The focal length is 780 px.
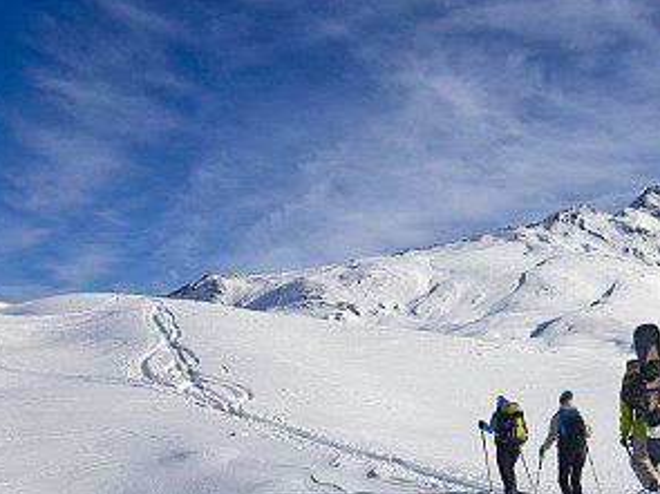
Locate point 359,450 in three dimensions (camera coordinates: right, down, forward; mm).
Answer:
(685, 4307, 16066)

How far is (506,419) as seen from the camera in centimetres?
1324

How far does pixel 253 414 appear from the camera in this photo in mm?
19108

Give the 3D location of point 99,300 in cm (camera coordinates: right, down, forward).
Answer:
(-1130, 291, 4063)

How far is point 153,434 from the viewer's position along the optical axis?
16.0m

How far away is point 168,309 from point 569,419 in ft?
81.7

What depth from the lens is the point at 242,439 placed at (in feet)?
51.5

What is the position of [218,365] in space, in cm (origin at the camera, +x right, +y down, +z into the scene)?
(-333, 381, 2466)

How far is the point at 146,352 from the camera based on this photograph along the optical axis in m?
26.7

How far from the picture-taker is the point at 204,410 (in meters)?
18.8

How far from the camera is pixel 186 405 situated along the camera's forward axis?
751 inches

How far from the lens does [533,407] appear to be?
23218mm

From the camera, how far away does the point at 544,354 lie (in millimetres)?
30371

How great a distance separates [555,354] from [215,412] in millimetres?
16740
